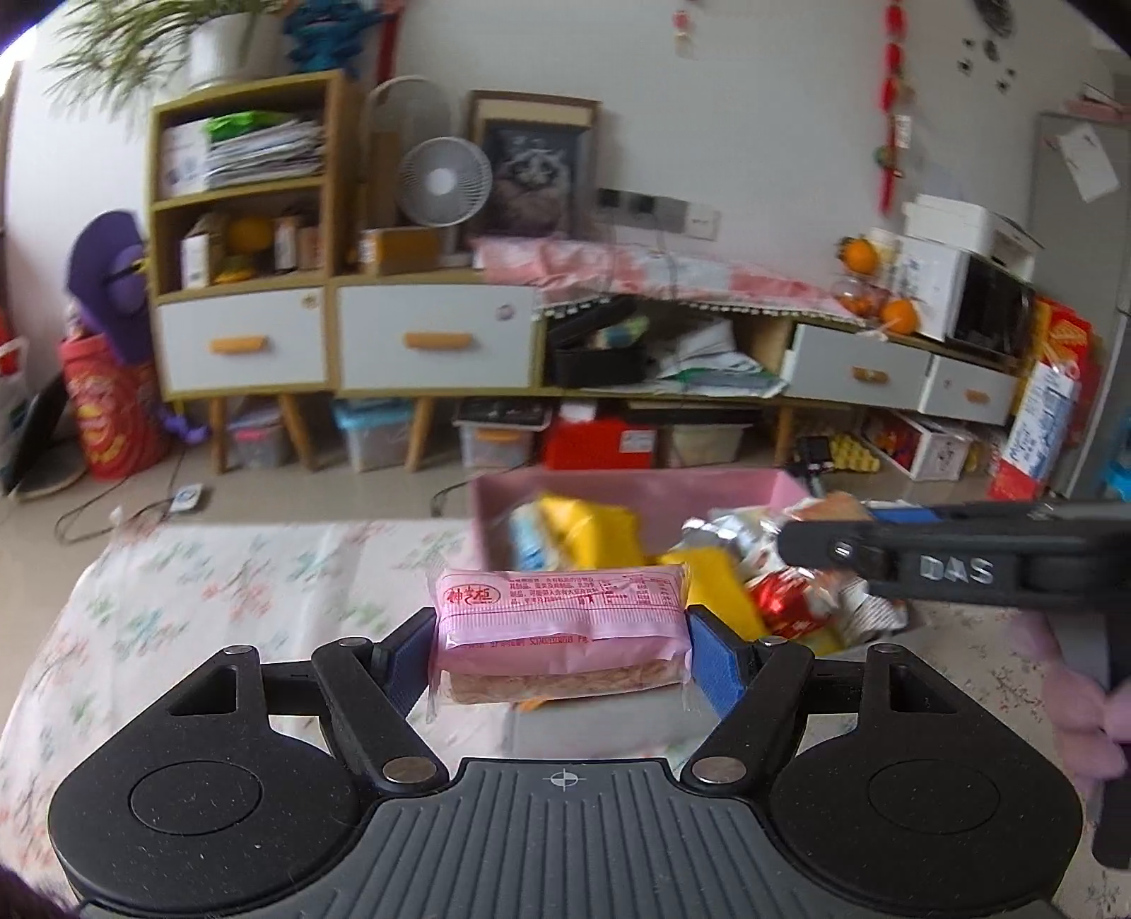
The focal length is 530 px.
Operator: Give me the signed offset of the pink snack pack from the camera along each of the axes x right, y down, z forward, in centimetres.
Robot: (-1.6, 3.3, 12.7)
